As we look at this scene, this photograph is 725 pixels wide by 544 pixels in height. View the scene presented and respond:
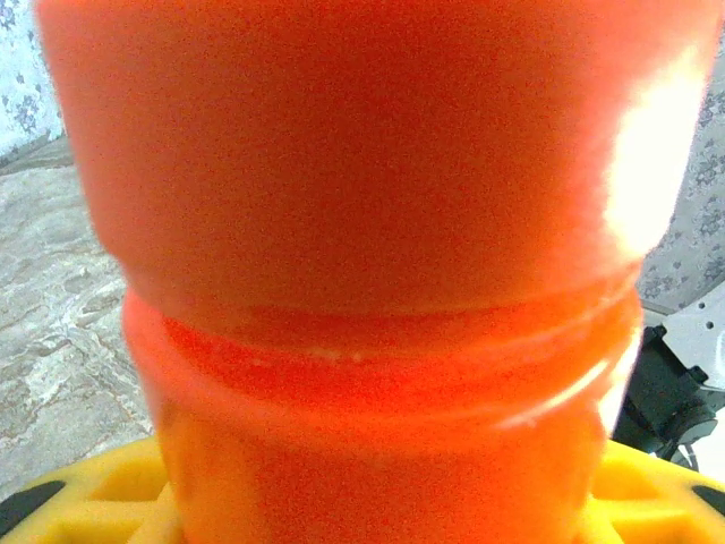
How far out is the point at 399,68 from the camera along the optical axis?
3.7 cm

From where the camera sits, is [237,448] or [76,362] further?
[76,362]

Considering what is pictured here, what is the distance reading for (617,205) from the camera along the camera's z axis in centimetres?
4.8

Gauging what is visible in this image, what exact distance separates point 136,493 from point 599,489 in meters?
0.073

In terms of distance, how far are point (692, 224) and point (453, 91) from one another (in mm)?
764

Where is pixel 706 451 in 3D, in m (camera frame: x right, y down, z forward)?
(0.389, 0.206, 0.506)

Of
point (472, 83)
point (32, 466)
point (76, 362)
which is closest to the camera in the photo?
point (472, 83)

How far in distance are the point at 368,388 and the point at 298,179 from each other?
23 millimetres

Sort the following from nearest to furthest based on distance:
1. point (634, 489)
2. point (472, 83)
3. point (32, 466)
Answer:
point (472, 83) < point (634, 489) < point (32, 466)

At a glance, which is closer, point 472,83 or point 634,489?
point 472,83

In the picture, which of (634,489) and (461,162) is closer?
(461,162)

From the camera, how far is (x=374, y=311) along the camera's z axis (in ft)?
0.152

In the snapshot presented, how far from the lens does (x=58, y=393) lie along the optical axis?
35.5cm

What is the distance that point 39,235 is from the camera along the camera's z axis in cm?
47.6

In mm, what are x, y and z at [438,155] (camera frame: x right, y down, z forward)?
(6, -11, 40)

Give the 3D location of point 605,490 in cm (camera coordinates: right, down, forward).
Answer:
(3.8, 3.5, 7.0)

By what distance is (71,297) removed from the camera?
42.8 centimetres

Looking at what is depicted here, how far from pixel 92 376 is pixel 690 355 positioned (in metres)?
0.503

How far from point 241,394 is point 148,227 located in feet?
0.068

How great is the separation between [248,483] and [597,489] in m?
0.056

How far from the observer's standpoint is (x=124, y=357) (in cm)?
39.5

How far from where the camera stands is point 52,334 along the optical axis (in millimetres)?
392

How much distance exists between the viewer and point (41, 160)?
574 mm
